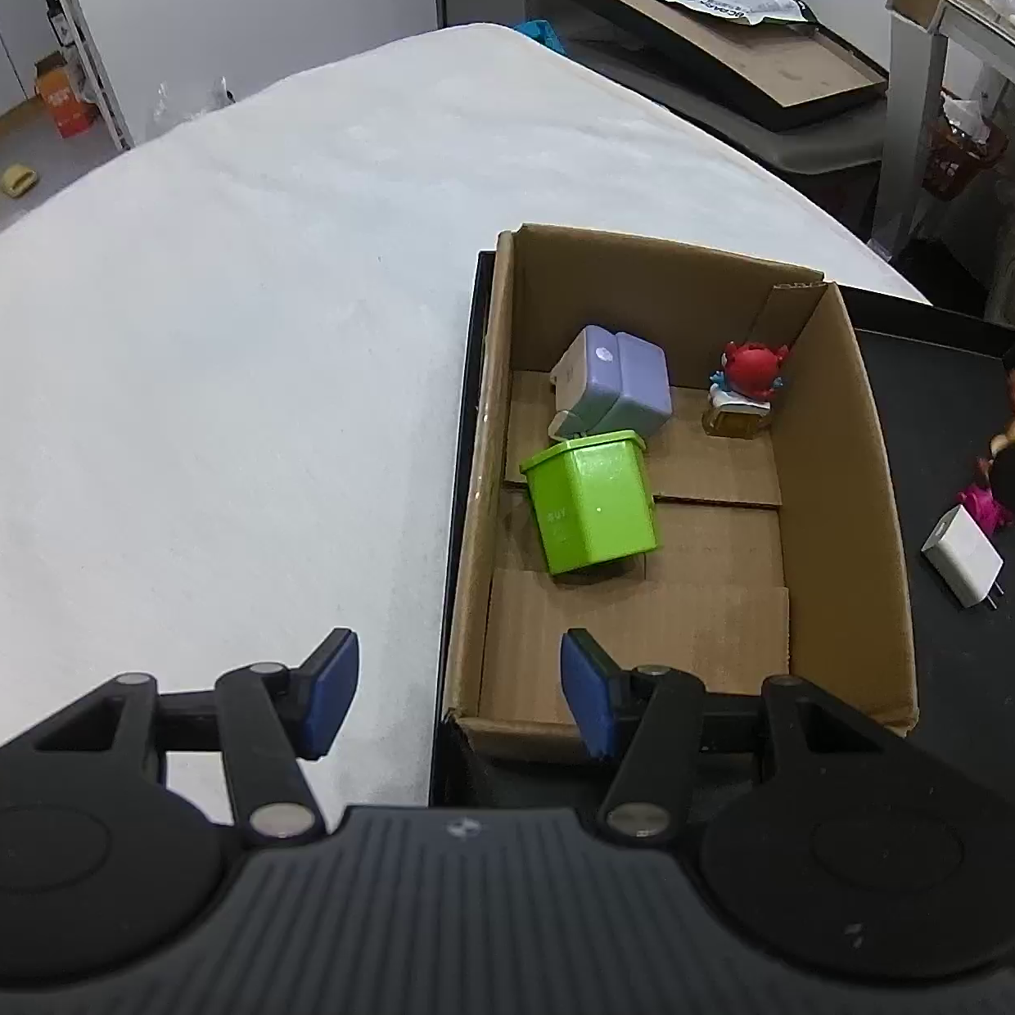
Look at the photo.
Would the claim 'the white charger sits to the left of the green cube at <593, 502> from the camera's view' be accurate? no
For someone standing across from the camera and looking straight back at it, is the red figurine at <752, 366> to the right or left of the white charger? right
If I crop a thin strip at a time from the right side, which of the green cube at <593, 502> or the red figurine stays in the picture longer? the green cube
